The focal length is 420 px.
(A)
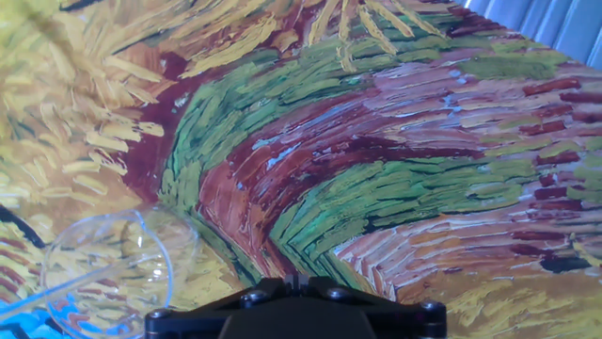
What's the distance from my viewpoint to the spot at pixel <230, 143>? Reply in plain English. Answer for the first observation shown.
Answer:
Roughly 42.0 centimetres from the viewpoint.
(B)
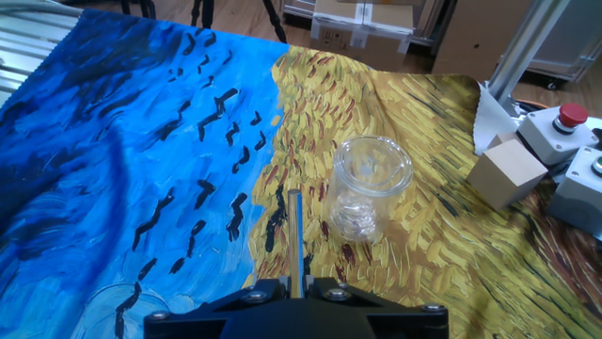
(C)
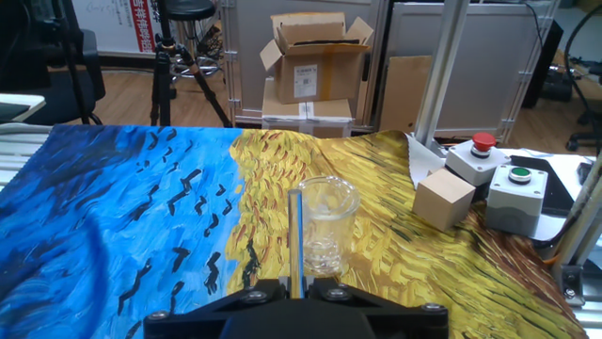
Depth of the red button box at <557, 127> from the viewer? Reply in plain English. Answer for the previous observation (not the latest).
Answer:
Around 56.4 centimetres.
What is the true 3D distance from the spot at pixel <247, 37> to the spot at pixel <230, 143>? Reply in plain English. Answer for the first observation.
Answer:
They're about 10.5 centimetres apart.
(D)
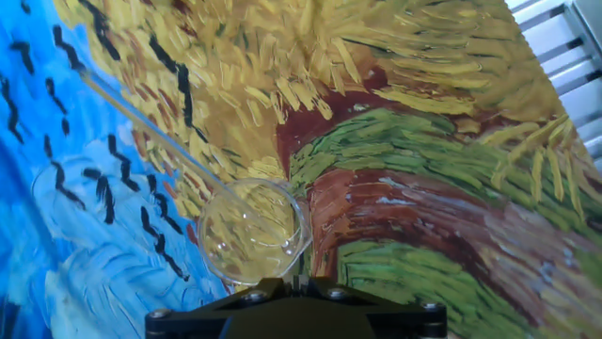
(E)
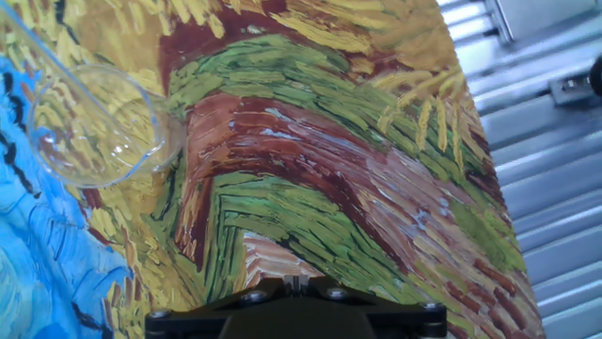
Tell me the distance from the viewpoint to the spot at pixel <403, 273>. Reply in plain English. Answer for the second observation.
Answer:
That's 48.8 centimetres.
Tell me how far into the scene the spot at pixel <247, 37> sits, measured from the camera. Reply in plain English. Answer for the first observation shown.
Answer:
Looks like 41.4 centimetres.
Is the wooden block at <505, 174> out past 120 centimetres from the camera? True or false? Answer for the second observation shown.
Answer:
false
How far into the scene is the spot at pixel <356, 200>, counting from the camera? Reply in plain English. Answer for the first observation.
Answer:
Its depth is about 42.7 centimetres.
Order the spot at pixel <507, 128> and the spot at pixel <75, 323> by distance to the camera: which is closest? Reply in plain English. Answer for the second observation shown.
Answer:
That's the spot at pixel <75, 323>.
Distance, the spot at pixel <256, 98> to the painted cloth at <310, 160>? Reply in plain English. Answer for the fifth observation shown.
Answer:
About 8.6 centimetres apart.
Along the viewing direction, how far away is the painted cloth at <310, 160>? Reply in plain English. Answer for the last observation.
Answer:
Around 44.7 centimetres.
